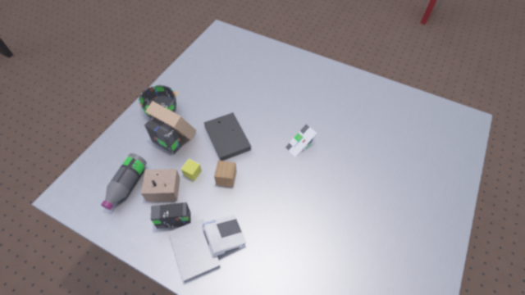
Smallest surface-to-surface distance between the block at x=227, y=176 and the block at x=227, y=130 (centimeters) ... 2.8
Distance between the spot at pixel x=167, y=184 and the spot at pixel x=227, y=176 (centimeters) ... 16.7
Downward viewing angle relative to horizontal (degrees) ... 56
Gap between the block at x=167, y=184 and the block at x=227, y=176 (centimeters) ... 10.8
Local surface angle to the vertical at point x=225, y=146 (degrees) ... 90
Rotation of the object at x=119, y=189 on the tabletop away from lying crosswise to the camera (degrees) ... 70
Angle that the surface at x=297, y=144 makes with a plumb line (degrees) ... 59
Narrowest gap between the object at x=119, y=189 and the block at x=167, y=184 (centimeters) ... 2.4
